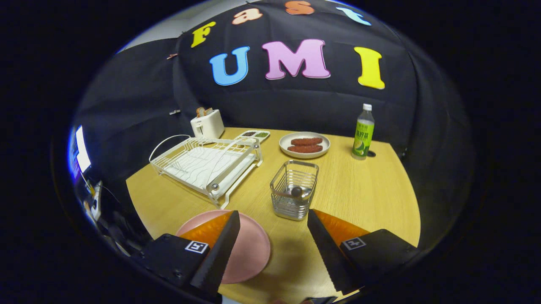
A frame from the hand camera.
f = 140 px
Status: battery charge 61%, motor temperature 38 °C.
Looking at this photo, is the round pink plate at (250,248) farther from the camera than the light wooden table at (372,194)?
no
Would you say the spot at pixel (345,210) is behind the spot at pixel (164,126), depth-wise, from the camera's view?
no
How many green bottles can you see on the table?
I can see one green bottle.
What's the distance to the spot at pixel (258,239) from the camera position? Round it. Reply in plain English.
Depth: 22 cm.
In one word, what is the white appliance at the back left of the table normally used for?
Toasting
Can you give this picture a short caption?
Gripper above a kitchen-style tabletop
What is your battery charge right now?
My battery charge is 61%.
